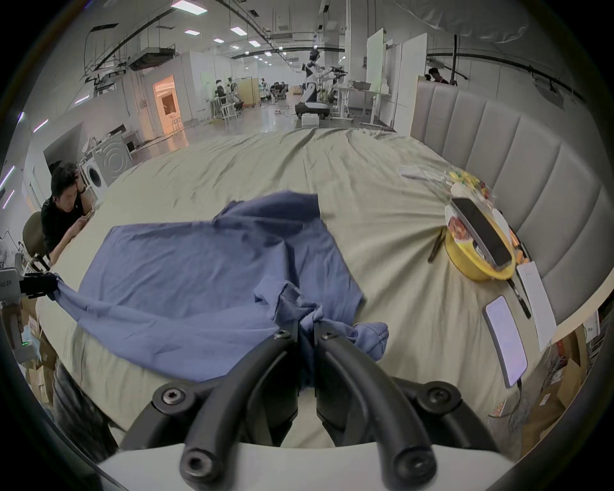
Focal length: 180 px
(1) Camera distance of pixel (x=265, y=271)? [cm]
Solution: 26.2cm
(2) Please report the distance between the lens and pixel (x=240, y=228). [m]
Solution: 0.286m
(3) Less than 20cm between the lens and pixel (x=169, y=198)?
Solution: No
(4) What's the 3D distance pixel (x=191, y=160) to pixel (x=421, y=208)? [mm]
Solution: 849mm
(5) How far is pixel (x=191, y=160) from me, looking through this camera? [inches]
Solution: 24.4in
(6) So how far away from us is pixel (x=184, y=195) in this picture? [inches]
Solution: 16.7in
